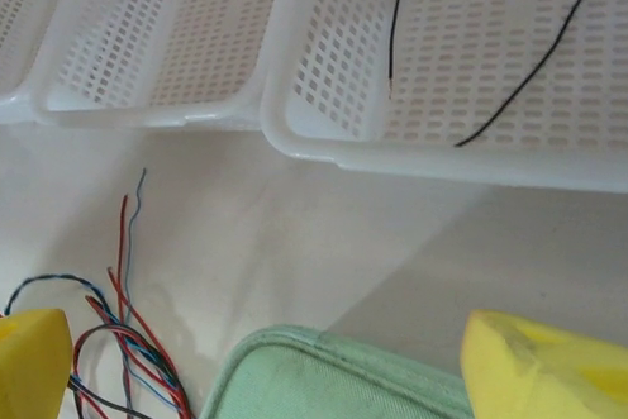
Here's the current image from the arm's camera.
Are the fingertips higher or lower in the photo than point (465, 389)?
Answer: higher
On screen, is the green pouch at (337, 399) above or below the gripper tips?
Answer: below
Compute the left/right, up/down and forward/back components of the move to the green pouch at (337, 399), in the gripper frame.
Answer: right by 36 millimeters, down by 145 millimeters, forward by 97 millimeters
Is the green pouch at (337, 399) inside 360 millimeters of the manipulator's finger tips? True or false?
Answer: true
